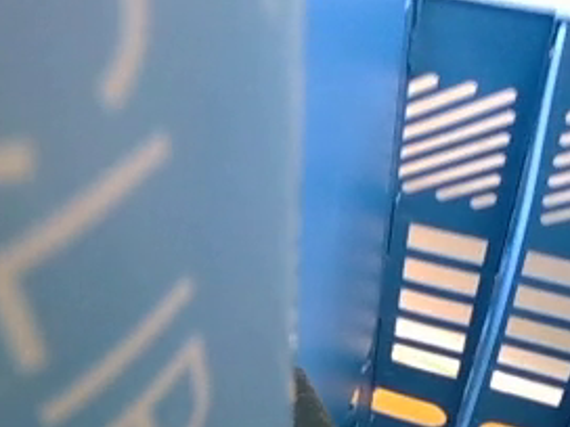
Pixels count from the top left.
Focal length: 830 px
Along the depth axis, pixel 428,402 lies beyond pixel 497,302 by 6 cm.
The z-distance from the camera to pixel 524,9 is 28 cm.
From the camera's viewpoint, the closer of pixel 491,407 and pixel 388,181 is pixel 388,181.
